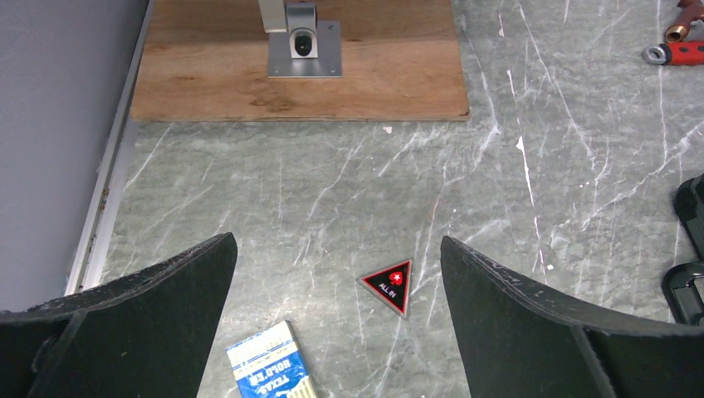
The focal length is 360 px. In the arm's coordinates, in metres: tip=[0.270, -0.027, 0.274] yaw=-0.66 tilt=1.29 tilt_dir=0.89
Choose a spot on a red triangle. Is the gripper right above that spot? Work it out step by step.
Red triangle: pixel (387, 282)
Spot straight below the gripper: (330, 311)
Gap right in the image ~ 0.062 m
Gap up in the image ~ 0.031 m
Image right, in the arm's axes = (cos(yaw), sin(yaw)) = (cos(-0.66), sin(-0.66)) = (0.790, -0.613)
Image up, in the arm's axes = (-sin(yaw), cos(yaw)) = (0.613, 0.790)
Move = gap right * image right + gap up * image up = 0.062 * (0.790, -0.613) + 0.031 * (0.613, 0.790) = (0.068, -0.014) m
New position = tip + move = (0.270, -0.027) + (0.068, -0.014) = (0.338, -0.041) m
Distance to move = sqrt(0.068**2 + (-0.014)**2) = 0.069 m
Lined up (within 0.02 m)? 0.069 >= 0.02, so no
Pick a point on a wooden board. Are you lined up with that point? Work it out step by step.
Wooden board: pixel (203, 82)
Spot straight below the gripper: (330, 311)
Gap right in the image ~ -0.177 m
Gap up in the image ~ 0.285 m
Image right, in the arm's axes = (cos(yaw), sin(yaw)) = (cos(-0.66), sin(-0.66)) = (0.790, -0.613)
Image up, in the arm's axes = (-sin(yaw), cos(yaw)) = (0.613, 0.790)
Move = gap right * image right + gap up * image up = -0.177 * (0.790, -0.613) + 0.285 * (0.613, 0.790) = (0.035, 0.334) m
New position = tip + move = (0.270, -0.027) + (0.035, 0.334) = (0.305, 0.307) m
Distance to move = sqrt(0.035**2 + 0.334**2) = 0.336 m
Lined up (within 0.02 m)? 0.336 >= 0.02, so no
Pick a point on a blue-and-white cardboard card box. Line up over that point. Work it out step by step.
Blue-and-white cardboard card box: pixel (270, 371)
Spot straight below the gripper: (330, 311)
Gap right in the image ~ -0.057 m
Gap up in the image ~ -0.060 m
Image right, in the arm's axes = (cos(yaw), sin(yaw)) = (cos(-0.66), sin(-0.66)) = (0.790, -0.613)
Image up, in the arm's axes = (-sin(yaw), cos(yaw)) = (0.613, 0.790)
Move = gap right * image right + gap up * image up = -0.057 * (0.790, -0.613) + (-0.060) * (0.613, 0.790) = (-0.082, -0.012) m
New position = tip + move = (0.270, -0.027) + (-0.082, -0.012) = (0.188, -0.039) m
Distance to move = sqrt((-0.082)**2 + (-0.012)**2) = 0.083 m
Lined up already (within 0.02 m)? 0.083 >= 0.02, so no
